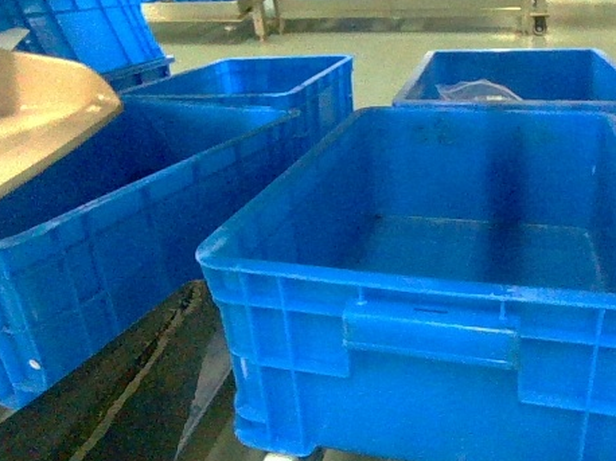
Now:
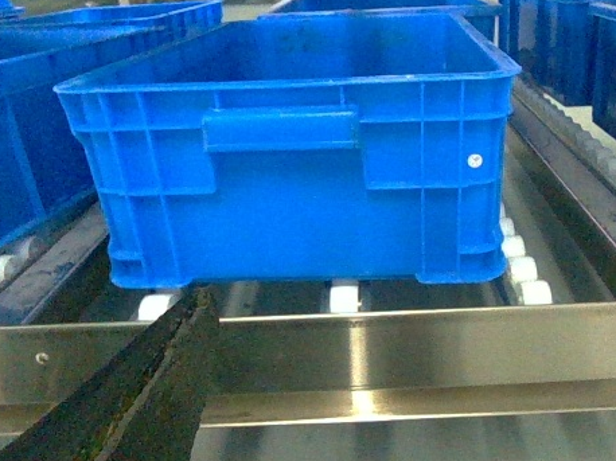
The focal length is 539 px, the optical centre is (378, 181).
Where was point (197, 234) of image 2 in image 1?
[324, 409]
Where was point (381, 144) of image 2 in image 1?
[542, 359]
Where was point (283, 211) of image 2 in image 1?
[419, 404]
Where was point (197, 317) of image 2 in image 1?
on the gripper
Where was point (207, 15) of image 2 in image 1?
[338, 74]
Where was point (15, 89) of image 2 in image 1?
[160, 202]
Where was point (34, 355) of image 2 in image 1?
out of view
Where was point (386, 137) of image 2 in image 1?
[549, 354]
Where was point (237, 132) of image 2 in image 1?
[380, 333]
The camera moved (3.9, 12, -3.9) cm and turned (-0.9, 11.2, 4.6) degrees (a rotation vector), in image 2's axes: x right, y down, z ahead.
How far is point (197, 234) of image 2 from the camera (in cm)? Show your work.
In image 1: (324, 409)
Lens distortion: small
Corrected for the turn = (324, 409) rotated by (0.9, -11.2, -4.6) degrees = (234, 415)
Disparity in y = 415 − 234 = 181 px
Pixels from centre = 415 − 181 = 234 px
Depth = (focal length × move down − pixels from centre × move ahead) ÷ disparity = (539 × 12 − 234 × (-3.9)) ÷ 181 = (6468 − (-912.6)) ÷ 181 = 7380.6 ÷ 181 = 40.8 cm
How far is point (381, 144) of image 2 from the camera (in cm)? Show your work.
In image 1: (542, 359)
Lens distortion: small
Corrected for the turn = (542, 359) rotated by (0.9, -11.2, -4.6) degrees = (444, 334)
Disparity in y = 334 − 144 = 190 px
Pixels from centre = 334 − 181 = 153 px
Depth = (focal length × move down − pixels from centre × move ahead) ÷ disparity = (539 × 12 − 153 × (-3.9)) ÷ 190 = (6468 − (-596.7)) ÷ 190 = 7064.7 ÷ 190 = 37.2 cm
